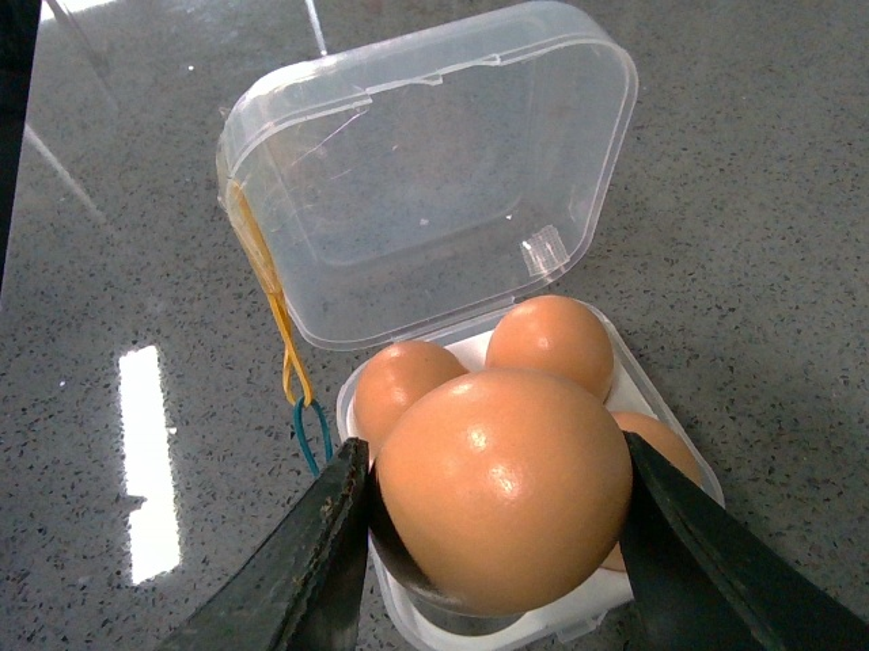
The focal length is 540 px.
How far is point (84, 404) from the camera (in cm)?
24.3
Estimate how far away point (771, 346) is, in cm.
22.2
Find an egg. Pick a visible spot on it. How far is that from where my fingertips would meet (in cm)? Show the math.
Where the fingertips would meet: at (478, 453), depth ~ 10.0 cm
Egg: at (553, 335), depth ~ 16.7 cm
Ahead = object depth - fingertip depth = 16.7 - 10.0 = 6.7 cm
Right of the fingertips ~ 2.8 cm
Down from the fingertips ~ -2.2 cm
Distance = sqrt(ahead**2 + right**2 + down**2) = sqrt(6.7**2 + 2.8**2 + (-2.2)**2) = 7.6 cm
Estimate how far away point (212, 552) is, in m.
0.196
